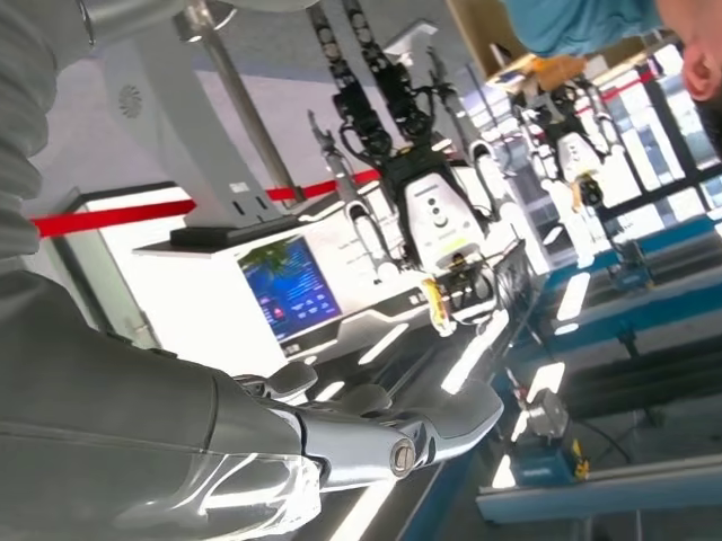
What's the z-distance of pixel (572,166) from the camera, in meters? 3.80
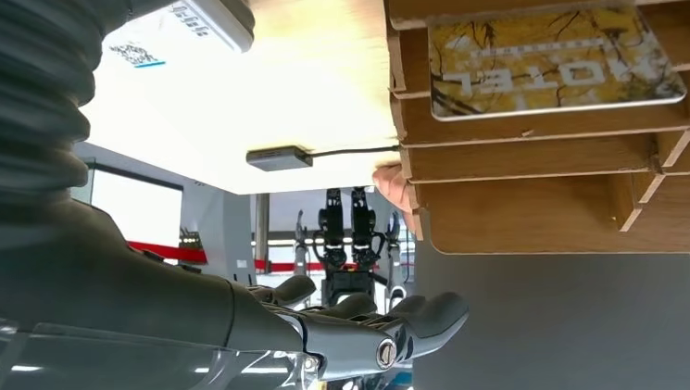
What's the z-distance of pixel (502,245) from the camera, in meters? 0.21
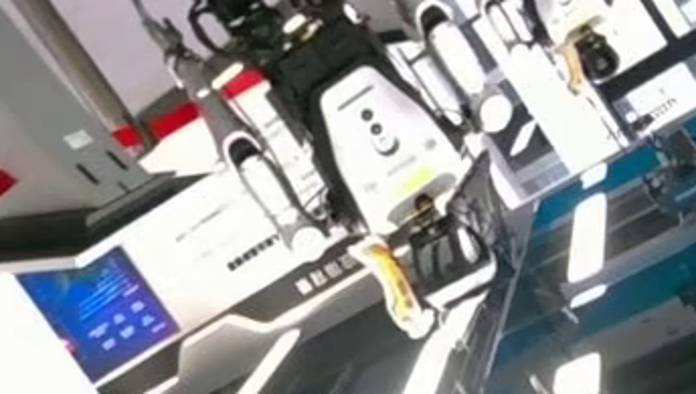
What's the z-distance of pixel (476,269) from the camera, in meters? 2.24
